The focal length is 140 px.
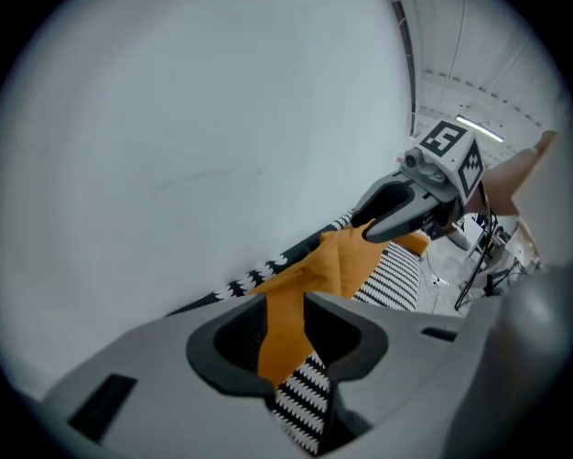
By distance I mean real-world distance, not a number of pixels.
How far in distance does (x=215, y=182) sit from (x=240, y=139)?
96 millimetres

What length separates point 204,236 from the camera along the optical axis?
0.268 meters

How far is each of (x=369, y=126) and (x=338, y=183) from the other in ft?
1.445

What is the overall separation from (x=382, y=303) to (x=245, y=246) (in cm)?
77.8

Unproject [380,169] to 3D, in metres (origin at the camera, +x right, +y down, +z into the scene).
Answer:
(0.814, -0.523, 1.010)

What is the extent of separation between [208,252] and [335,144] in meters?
0.550

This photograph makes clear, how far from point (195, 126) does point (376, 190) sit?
30.3 centimetres

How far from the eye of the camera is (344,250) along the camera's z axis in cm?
50.2

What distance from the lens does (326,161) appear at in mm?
464

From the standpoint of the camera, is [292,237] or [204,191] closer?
[204,191]

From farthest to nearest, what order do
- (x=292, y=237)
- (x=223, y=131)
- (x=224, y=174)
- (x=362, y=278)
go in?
1. (x=362, y=278)
2. (x=292, y=237)
3. (x=224, y=174)
4. (x=223, y=131)

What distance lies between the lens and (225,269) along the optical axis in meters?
0.347

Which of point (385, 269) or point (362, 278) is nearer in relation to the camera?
point (362, 278)

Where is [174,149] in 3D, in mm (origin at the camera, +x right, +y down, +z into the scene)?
(-174, -124, 160)

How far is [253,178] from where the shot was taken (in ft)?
0.966

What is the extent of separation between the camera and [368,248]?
0.636 metres

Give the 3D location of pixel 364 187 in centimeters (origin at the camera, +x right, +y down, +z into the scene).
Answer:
(55.0, -29.5, 87.4)

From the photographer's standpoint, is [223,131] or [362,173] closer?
[223,131]

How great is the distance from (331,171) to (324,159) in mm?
85

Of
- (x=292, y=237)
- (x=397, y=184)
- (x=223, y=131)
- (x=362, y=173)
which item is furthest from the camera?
(x=362, y=173)

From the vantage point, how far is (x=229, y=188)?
264 millimetres

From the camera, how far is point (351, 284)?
1.847ft

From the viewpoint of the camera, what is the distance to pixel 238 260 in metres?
0.367
